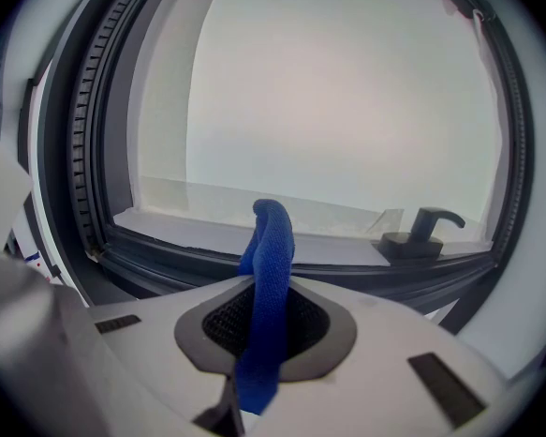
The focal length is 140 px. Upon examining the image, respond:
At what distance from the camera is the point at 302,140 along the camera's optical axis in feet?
0.422

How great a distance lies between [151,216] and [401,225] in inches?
13.15

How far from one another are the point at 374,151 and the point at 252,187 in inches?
5.57

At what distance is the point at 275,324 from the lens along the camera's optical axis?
3.14 inches

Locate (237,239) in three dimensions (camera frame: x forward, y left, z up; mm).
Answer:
(138, 35, -21)

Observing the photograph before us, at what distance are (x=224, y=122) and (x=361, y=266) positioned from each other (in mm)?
198

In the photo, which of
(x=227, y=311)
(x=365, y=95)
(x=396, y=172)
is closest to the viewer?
(x=227, y=311)

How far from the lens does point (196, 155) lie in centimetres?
13.6

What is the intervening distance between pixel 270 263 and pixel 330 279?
2.47 inches

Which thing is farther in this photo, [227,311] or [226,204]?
[226,204]

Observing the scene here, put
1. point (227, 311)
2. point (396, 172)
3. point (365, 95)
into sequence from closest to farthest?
point (227, 311) < point (365, 95) < point (396, 172)

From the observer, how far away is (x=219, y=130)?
0.127 meters

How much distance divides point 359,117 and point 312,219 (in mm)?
124

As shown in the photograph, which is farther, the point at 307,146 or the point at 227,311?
the point at 307,146

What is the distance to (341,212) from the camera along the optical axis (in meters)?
0.155

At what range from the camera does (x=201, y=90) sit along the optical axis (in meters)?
0.109

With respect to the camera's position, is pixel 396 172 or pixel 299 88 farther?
pixel 396 172

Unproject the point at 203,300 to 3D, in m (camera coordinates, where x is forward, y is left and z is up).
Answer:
(0.064, 0.036, -0.043)

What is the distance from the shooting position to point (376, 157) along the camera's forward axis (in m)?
0.129

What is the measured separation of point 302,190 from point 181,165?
142mm

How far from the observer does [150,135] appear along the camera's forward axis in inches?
4.91

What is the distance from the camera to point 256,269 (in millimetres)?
87

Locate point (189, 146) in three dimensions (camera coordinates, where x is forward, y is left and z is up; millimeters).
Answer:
(133, 94, 79)
